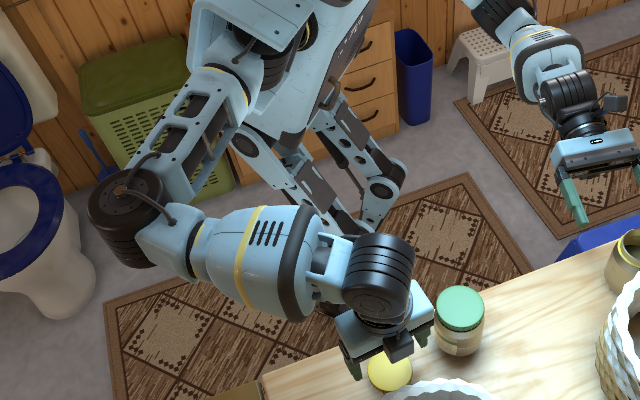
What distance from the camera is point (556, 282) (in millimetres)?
904

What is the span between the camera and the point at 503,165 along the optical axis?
2179 mm

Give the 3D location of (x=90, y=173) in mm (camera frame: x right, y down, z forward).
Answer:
(-908, -105, 2376)

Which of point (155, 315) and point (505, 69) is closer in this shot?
point (155, 315)

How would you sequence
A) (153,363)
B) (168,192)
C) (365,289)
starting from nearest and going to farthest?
(365,289) < (168,192) < (153,363)

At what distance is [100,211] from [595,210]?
1.764m

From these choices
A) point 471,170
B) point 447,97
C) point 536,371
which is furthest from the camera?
point 447,97

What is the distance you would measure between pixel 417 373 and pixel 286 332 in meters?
1.094

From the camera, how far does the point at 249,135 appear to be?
1312 mm

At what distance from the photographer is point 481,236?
6.606ft

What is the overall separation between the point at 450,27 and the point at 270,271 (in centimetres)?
205.9

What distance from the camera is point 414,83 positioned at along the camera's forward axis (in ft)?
7.181

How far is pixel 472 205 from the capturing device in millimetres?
2092

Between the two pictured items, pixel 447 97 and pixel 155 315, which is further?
pixel 447 97

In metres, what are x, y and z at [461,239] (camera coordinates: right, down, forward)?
(0.475, 0.133, 2.019)

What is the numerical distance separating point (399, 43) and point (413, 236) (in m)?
0.763

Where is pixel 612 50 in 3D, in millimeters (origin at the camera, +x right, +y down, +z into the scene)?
(1199, -613, 2462)

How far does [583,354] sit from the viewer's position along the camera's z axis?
83.2 cm

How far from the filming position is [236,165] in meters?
2.204

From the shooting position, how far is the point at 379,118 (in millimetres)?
2242

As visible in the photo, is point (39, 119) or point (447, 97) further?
point (447, 97)

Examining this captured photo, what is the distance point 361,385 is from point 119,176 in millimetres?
436

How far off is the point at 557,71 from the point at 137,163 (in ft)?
2.254
